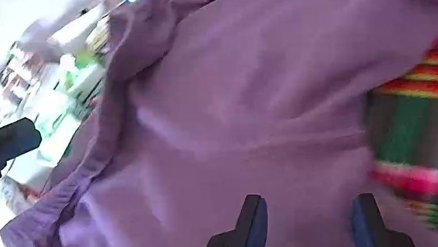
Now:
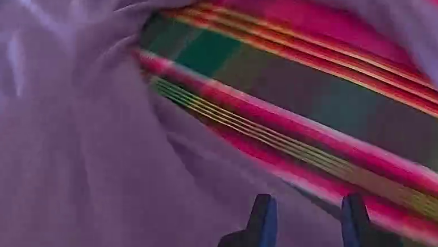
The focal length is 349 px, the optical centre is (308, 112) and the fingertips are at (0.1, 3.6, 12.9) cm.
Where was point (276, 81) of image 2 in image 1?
out of view
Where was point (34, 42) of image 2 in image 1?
[185, 183]
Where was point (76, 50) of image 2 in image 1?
[273, 186]
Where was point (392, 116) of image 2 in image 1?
out of view
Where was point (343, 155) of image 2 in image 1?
out of view
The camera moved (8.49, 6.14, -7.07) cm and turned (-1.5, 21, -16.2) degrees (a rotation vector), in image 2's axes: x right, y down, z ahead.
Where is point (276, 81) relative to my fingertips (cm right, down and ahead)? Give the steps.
Same point in image 1: out of view, so can't triangulate
Depth by eye ~ 21.0 cm
Right of the camera = (x - centre x) * depth / focal length = (276 - 308) * 21.0 / 349 = -1.9 cm
Down from the camera = (y - centre y) * depth / focal length = (81 - 112) * 21.0 / 349 = -1.9 cm
Offset = (right, down, depth) - fingertips = (-1.9, -1.9, 21.0) - (0.1, 3.6, 12.9) = (-2.0, -5.5, 8.1) cm
If I closed now, would that point be between the fingertips? no
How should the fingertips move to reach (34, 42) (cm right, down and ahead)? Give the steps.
Same point in image 1: (185, 183)
Lens distortion: too large to triangulate
Depth by eye ~ 21.7 cm
Right of the camera ~ -22.5 cm
Down from the camera ~ -5.7 cm
Offset = (right, down, depth) - fingertips = (-22.5, -5.7, 21.7) - (0.1, 3.6, 12.9) = (-22.6, -9.3, 8.8) cm
If I closed now, would that point be between the fingertips? no
